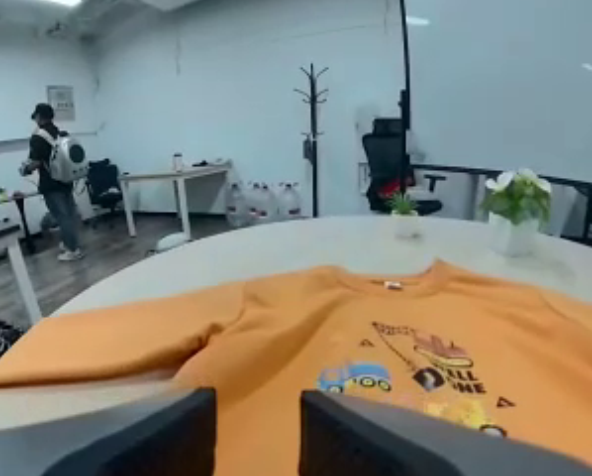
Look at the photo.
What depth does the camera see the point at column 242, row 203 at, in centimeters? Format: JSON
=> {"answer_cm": 351}
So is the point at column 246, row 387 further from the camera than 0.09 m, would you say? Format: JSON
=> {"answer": true}
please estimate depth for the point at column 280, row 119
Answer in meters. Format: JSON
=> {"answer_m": 3.19}
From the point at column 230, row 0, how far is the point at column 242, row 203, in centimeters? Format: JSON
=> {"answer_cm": 249}
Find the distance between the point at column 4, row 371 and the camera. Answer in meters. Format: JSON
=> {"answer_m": 0.19}
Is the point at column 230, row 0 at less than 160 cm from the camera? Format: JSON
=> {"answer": false}
